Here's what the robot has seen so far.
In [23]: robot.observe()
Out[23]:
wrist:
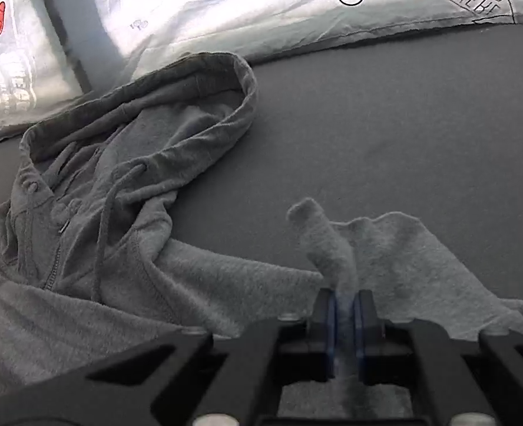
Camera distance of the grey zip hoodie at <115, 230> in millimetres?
approximately 274 mm
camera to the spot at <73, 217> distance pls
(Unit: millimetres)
approximately 309 mm
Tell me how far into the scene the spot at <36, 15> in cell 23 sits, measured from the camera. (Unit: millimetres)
approximately 435 mm
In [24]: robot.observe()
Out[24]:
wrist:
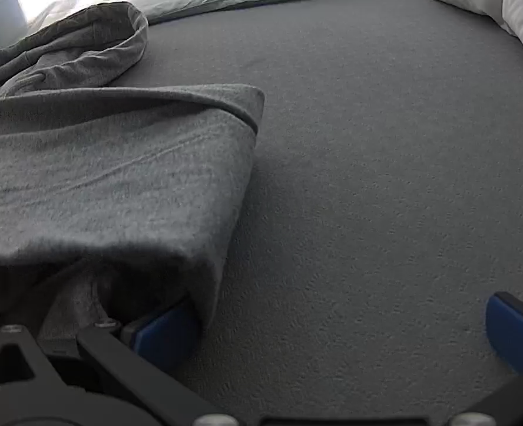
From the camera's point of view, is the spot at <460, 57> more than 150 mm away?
yes
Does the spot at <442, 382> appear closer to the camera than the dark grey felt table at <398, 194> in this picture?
yes
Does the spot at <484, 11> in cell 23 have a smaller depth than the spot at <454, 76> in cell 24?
no
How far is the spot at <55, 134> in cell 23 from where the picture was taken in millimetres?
approximately 429 mm
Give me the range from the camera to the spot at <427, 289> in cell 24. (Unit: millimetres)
approximately 155 mm
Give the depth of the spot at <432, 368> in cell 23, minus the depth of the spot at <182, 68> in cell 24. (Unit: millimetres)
-280 mm
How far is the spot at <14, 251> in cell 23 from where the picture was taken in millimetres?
approximately 321 mm
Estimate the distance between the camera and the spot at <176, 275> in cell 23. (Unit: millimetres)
approximately 244 mm
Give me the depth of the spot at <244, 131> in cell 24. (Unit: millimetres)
approximately 158 mm
